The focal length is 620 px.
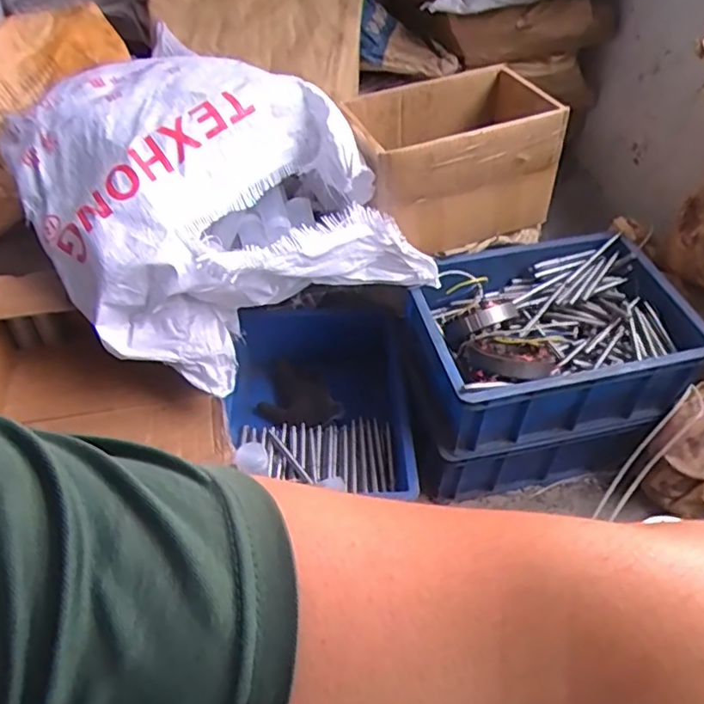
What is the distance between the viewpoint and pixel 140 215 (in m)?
0.866

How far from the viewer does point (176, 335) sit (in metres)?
0.913

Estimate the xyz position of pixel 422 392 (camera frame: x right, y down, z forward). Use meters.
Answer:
(0.138, 0.079, 1.206)

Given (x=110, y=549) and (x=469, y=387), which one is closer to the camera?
(x=110, y=549)

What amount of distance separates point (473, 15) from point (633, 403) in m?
0.989

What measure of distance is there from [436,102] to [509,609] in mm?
1042

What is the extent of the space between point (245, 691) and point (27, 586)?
6.8cm

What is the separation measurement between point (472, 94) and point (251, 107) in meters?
0.405

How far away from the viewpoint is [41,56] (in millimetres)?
1283

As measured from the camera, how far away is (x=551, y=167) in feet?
3.350

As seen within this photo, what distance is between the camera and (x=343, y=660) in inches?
7.09

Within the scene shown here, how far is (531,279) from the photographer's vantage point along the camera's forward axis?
3.537ft

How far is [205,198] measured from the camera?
0.934 m

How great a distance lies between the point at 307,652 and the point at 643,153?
1.620 metres

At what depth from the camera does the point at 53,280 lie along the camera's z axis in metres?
0.999

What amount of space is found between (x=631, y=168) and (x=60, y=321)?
4.457 ft

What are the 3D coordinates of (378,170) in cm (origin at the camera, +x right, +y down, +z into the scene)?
(3.8, -26.2, 89.7)

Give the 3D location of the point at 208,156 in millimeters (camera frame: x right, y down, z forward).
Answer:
(-216, -293, 930)

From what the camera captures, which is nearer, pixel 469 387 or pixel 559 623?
pixel 559 623

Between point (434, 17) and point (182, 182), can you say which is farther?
point (434, 17)

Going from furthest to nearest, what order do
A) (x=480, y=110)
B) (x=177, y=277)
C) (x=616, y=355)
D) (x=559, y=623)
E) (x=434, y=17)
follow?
(x=434, y=17) > (x=480, y=110) > (x=616, y=355) > (x=177, y=277) > (x=559, y=623)

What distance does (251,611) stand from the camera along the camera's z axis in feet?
0.600

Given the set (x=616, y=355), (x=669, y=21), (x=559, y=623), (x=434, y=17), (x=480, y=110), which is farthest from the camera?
(x=434, y=17)
